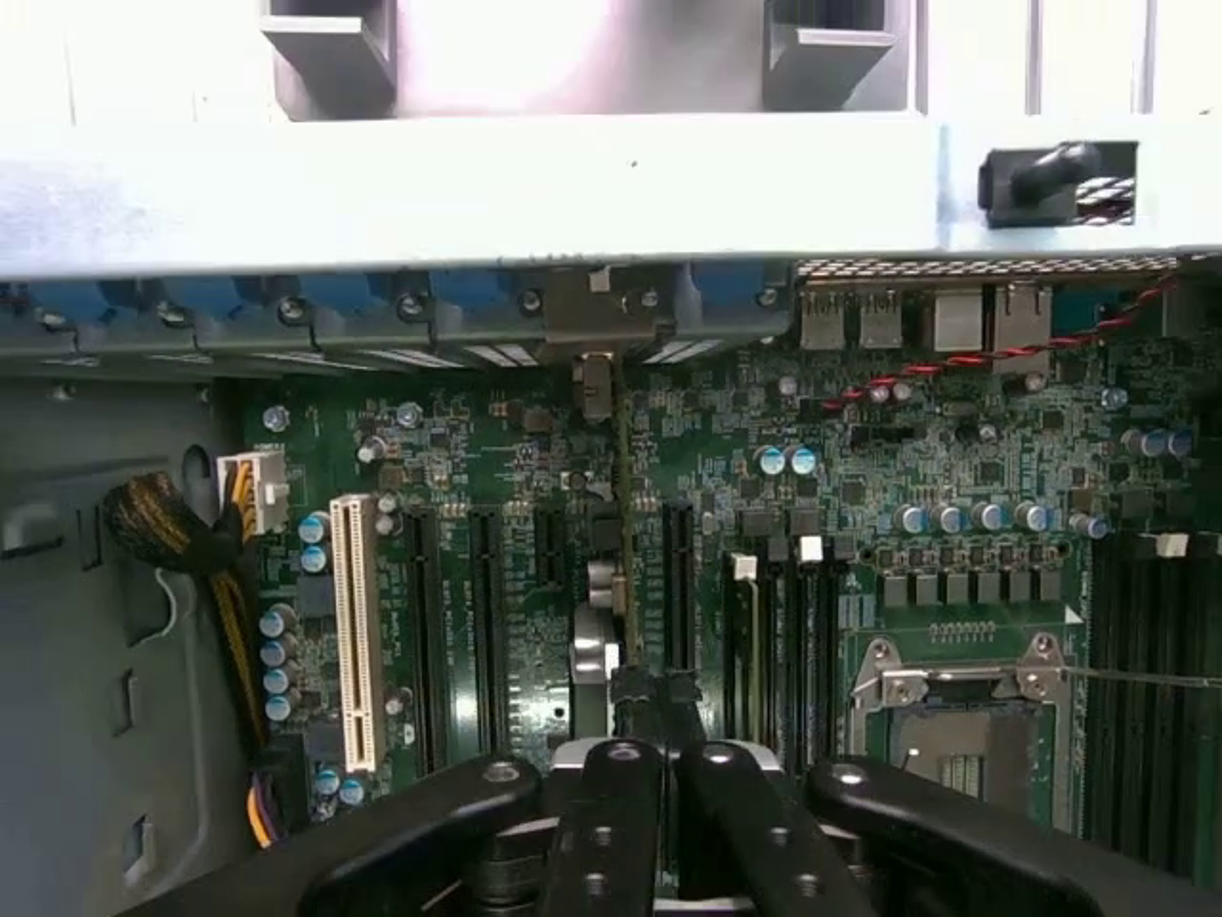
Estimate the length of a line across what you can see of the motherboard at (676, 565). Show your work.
Physical size: about 31.3 cm
Endpoints: (263, 537), (1208, 602)
Size in pixels = sqrt((1208 - 263)^2 + (602 - 537)^2) = 947 px
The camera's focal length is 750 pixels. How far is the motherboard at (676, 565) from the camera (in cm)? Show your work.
Depth = focal length * physical size / size in pixels = 750 * 31.3 / 947 = 24.8 cm
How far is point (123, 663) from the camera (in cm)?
18.3
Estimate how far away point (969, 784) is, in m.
0.253
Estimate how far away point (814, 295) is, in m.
0.221
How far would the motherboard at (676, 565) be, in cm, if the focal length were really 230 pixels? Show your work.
Depth = focal length * physical size / size in pixels = 230 * 31.3 / 947 = 7.6 cm
